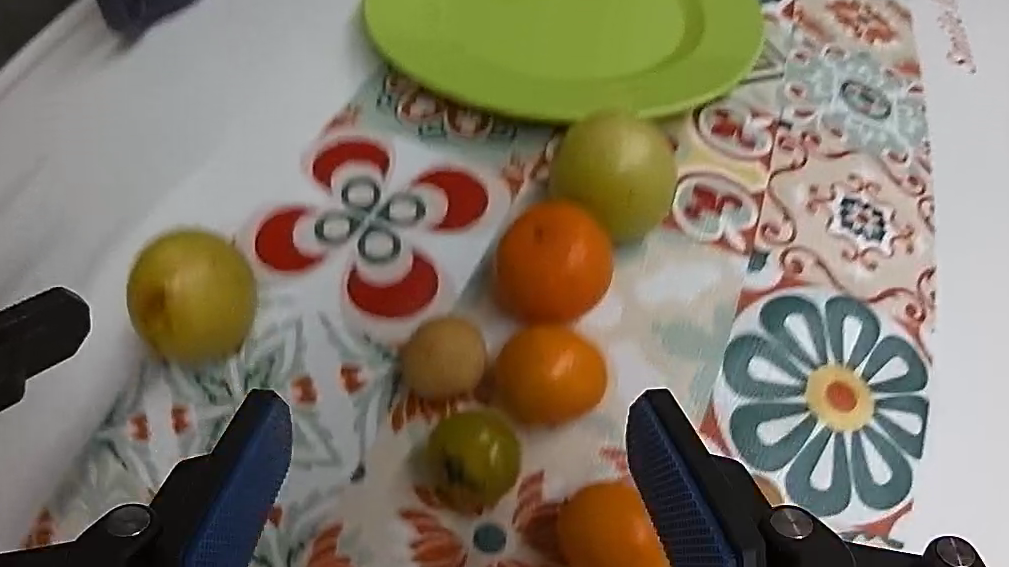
If objects are stored in an array ordered by image column, with index 0 at the left, which gets the last index: the tan round fruit at (x=441, y=357) or the large green fruit at (x=613, y=163)?
the large green fruit
Suppose a gust pushed the tan round fruit at (x=441, y=357) leftward in the camera's view. Would that bring it nearer to the large green fruit at (x=613, y=163) side to side?
no
If the photo were a map with north at the top, would the tan round fruit at (x=441, y=357) be north of the large green fruit at (x=613, y=163)?
no
If this photo were rotated 180 degrees, which would then sit nearer the bottom edge, the tan round fruit at (x=441, y=357) or the large green fruit at (x=613, y=163)?
the large green fruit
